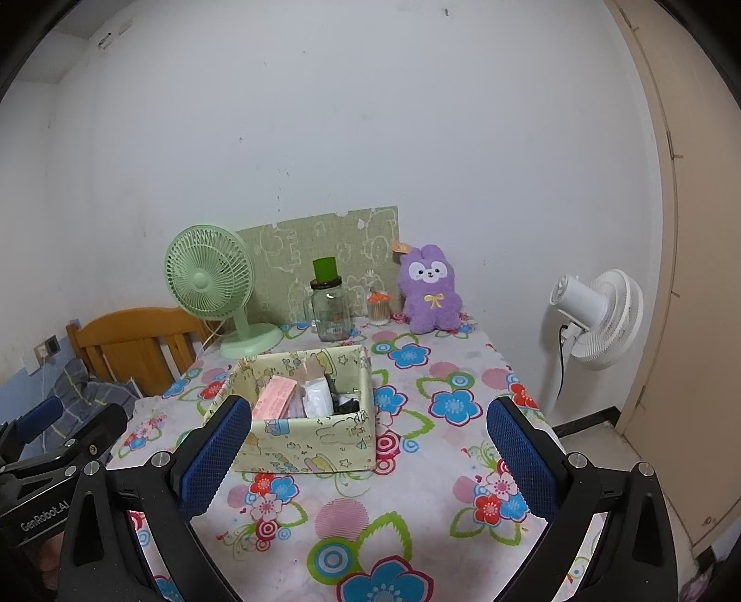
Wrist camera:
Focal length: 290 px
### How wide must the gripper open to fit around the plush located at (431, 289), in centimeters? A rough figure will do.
13 cm

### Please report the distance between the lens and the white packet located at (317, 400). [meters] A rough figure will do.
0.35 m

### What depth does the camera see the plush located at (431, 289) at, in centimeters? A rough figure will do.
62 cm

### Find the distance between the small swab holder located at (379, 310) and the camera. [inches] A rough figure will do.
27 in

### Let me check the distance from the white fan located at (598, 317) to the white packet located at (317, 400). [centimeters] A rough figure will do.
70 cm

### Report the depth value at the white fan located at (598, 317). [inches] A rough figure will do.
22 in

